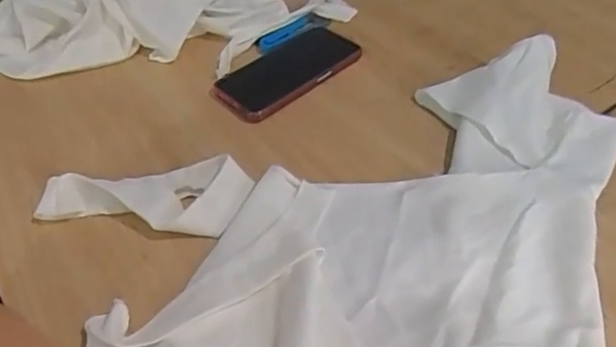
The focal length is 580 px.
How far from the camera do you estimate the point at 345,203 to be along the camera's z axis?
0.510m

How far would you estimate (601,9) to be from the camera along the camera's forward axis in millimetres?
680

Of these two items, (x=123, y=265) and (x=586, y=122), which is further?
(x=586, y=122)

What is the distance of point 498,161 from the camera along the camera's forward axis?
518 millimetres

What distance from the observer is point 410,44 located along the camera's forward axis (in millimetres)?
670

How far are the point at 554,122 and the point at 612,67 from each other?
0.434 ft

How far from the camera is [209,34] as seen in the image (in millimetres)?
693

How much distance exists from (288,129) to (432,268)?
206 millimetres

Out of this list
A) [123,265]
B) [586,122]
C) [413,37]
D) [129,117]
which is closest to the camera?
[123,265]

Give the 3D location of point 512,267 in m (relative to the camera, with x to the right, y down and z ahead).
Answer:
(0.156, 0.071, 0.449)

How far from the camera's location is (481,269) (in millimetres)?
452

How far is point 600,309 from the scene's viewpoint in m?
0.423

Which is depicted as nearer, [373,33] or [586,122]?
[586,122]

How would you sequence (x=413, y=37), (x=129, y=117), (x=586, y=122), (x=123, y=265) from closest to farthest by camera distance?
(x=123, y=265), (x=586, y=122), (x=129, y=117), (x=413, y=37)

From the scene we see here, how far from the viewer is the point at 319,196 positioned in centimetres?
51.0

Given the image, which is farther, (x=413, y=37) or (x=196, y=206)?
(x=413, y=37)

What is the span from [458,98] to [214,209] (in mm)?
264

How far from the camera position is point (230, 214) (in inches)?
19.69

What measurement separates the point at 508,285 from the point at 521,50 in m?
0.246

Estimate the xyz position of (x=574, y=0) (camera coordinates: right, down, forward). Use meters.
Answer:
(0.323, -0.211, 0.702)

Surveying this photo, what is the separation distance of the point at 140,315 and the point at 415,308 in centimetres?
20.6

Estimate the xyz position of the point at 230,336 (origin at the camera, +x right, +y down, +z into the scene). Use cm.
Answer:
(-5.6, 11.7, 42.0)

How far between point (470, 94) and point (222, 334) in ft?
1.085
